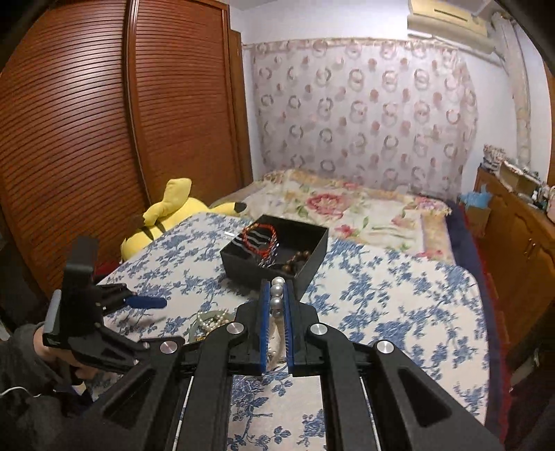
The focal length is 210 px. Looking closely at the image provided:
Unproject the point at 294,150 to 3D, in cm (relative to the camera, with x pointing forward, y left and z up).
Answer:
(216.6, -18.9, 89.8)

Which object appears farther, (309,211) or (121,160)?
(309,211)

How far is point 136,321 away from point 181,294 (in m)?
0.094

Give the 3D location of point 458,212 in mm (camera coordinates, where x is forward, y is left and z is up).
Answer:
(975, -1135, 132)

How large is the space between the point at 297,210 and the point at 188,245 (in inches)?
30.65

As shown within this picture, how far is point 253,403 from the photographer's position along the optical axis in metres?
0.174

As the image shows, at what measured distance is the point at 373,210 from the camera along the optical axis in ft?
3.613

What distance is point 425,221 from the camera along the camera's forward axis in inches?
37.84

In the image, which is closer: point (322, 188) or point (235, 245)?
point (235, 245)

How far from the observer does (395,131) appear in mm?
1587

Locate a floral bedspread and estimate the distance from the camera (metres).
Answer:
(347,212), 1.099 metres

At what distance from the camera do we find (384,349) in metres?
0.063

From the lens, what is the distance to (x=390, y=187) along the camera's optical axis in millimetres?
1879

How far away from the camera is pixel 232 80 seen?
112.9 centimetres

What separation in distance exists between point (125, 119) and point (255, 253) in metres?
0.905

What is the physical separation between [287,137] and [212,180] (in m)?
1.223

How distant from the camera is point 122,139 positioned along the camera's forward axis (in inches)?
27.49
